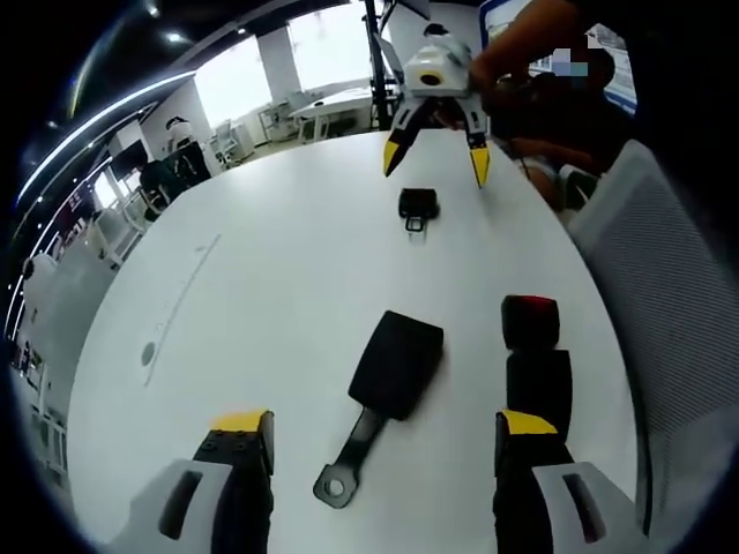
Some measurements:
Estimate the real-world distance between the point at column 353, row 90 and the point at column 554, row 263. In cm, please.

around 306.6cm

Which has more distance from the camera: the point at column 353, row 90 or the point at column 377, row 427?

the point at column 353, row 90

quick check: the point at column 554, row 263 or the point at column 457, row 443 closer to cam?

the point at column 457, row 443

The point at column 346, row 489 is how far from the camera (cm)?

around 13.7cm

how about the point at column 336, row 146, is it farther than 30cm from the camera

yes

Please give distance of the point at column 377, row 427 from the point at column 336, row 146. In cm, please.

around 64.1cm

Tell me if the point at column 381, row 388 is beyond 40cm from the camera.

no

